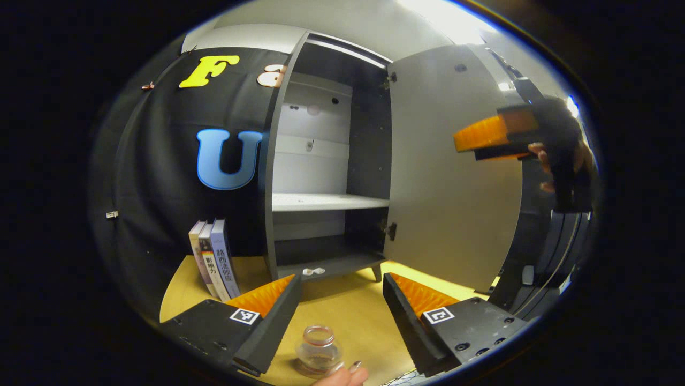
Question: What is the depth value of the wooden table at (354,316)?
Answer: 37.0 cm

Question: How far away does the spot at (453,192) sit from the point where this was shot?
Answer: 32.9 cm

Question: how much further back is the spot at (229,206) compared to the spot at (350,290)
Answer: 11.2 cm

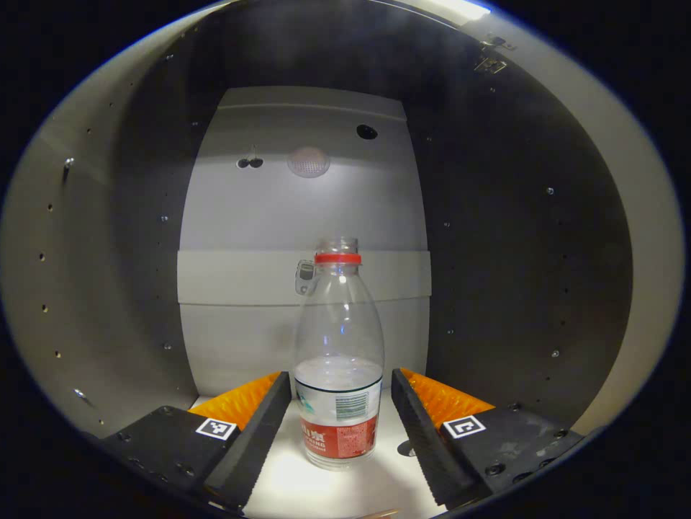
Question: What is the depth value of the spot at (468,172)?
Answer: 26.9 cm

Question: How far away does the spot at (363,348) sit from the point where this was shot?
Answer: 14.7 cm

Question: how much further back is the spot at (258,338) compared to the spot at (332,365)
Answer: 13.6 cm

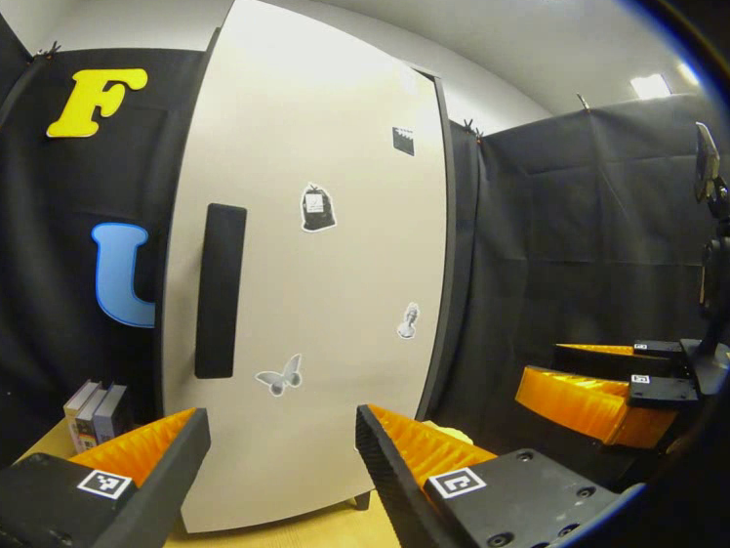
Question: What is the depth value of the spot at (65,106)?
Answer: 45.7 cm

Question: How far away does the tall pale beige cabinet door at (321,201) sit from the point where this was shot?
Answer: 31.5 cm

